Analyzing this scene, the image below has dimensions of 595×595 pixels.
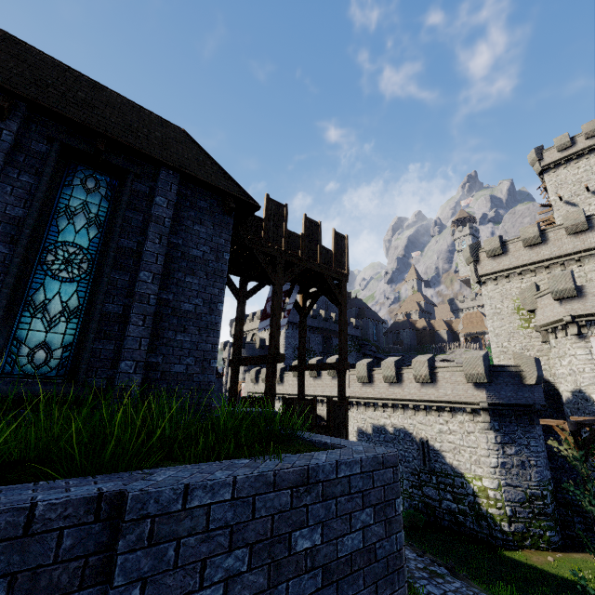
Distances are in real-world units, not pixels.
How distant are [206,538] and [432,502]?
85.1ft

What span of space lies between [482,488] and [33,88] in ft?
92.7

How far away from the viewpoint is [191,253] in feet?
25.7

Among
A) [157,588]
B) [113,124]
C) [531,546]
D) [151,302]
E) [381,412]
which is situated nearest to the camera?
[157,588]

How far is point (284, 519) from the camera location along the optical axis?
287 cm

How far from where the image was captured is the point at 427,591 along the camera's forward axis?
865 centimetres

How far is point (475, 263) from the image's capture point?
3012cm

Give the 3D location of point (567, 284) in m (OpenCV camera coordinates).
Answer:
(19.13, -0.89, 21.08)

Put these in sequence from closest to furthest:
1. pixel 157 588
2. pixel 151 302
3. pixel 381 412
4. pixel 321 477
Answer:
pixel 157 588, pixel 321 477, pixel 151 302, pixel 381 412

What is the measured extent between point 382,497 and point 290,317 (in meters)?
48.6

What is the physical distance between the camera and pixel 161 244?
6941 mm

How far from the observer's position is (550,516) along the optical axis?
1867 cm

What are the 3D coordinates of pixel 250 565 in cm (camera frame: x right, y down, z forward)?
(-41, 232, 258)

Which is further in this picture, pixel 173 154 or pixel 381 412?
pixel 381 412

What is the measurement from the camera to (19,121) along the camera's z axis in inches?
226

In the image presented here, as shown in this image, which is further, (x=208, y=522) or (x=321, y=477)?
(x=321, y=477)

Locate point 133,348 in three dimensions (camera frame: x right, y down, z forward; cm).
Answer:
(-338, 104, 612)

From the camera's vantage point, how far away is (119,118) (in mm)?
7762

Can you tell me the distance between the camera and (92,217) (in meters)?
6.58

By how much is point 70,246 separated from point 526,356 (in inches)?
1011

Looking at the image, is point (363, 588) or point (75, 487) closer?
point (75, 487)

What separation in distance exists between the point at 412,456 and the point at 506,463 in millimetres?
6504

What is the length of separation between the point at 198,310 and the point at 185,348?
3.24ft
